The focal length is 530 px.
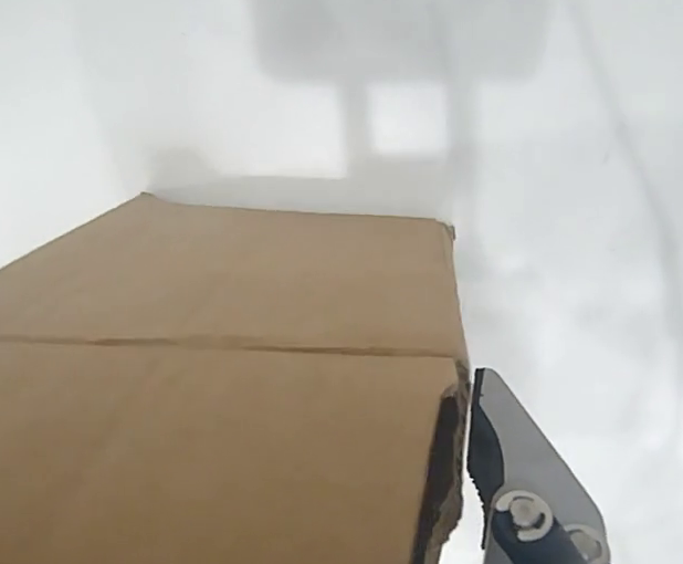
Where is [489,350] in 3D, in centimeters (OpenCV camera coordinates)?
(4.3, 2.0, 15.3)

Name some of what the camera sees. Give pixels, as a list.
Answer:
- carton (167, 445)

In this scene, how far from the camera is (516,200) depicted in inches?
5.41

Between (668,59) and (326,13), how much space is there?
0.259ft

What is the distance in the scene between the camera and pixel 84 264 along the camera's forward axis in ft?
0.35

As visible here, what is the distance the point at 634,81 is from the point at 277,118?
8.5 cm

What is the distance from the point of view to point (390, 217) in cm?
14.2

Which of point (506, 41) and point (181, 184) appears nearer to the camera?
point (506, 41)

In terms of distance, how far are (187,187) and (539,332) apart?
103 millimetres

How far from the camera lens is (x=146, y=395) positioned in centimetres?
6.9

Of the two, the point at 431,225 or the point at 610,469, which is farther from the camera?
the point at 610,469

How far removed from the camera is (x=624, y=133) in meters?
0.13

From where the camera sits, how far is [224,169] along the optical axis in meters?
0.14

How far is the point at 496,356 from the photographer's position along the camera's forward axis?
6.02 inches

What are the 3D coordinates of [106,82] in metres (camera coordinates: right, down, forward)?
(-0.055, -0.046, 0.142)

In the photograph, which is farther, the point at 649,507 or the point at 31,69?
the point at 649,507

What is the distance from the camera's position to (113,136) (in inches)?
5.73

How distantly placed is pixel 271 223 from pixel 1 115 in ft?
0.24
